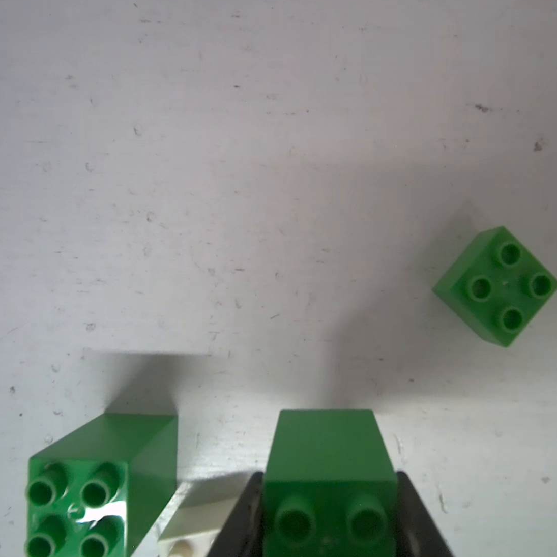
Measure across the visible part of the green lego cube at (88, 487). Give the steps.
Actual size: about 5.0 cm
Edge pixels: (27, 487), (175, 489)
Size in pixels = sqrt((175 - 27)^2 + (489 - 487)^2) = 148 px
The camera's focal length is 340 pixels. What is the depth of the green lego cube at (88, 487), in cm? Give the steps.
Distance from the camera = focal length * actual size / size in pixels = 340 * 5.0 / 148 = 11.5 cm
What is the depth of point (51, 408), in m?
0.144
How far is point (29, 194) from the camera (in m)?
0.141
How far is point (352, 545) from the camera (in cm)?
7.9
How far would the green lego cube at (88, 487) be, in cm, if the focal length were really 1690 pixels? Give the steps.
Distance from the camera = focal length * actual size / size in pixels = 1690 * 5.0 / 148 = 57.1 cm
